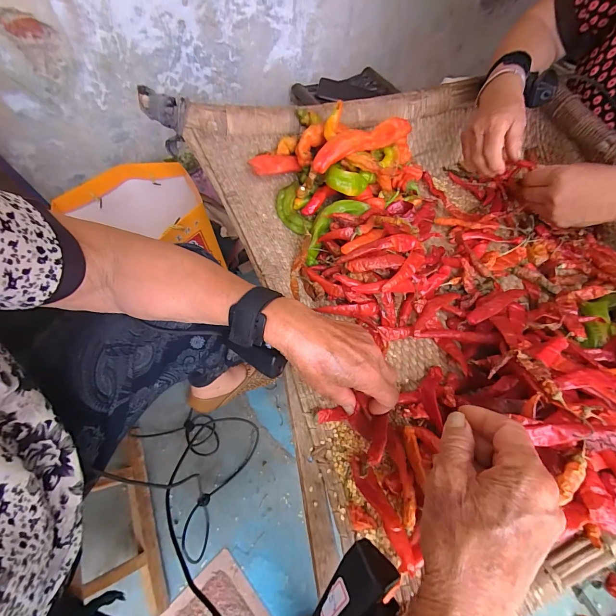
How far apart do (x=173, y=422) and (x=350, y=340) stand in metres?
0.583

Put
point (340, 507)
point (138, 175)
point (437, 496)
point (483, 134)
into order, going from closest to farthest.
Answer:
1. point (437, 496)
2. point (340, 507)
3. point (483, 134)
4. point (138, 175)

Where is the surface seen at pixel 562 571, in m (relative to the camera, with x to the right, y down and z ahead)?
(0.192, 0.199, 0.234)

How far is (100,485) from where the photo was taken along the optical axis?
57.6cm

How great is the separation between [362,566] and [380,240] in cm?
30.8

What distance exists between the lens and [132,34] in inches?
23.29

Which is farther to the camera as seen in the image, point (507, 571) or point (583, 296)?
point (583, 296)

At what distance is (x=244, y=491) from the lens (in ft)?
2.097

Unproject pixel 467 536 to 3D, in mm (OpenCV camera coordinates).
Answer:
(81, 117, 158)

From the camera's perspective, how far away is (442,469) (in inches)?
7.46

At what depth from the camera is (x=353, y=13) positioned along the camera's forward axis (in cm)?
81.0

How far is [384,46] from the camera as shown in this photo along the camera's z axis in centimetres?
89.2

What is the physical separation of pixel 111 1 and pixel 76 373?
65.1 cm

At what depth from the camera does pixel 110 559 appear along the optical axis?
0.569 meters

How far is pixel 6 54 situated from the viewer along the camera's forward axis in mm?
507

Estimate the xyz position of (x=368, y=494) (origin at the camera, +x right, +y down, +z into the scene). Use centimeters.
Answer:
(5.6, 17.2, 28.6)

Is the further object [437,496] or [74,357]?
[74,357]

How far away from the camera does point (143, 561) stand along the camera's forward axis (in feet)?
1.806

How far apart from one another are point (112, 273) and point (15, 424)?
0.143 m

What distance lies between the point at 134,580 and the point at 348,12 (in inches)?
51.95

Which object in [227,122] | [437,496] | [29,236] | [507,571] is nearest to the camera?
[507,571]

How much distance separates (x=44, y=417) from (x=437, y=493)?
1.045ft
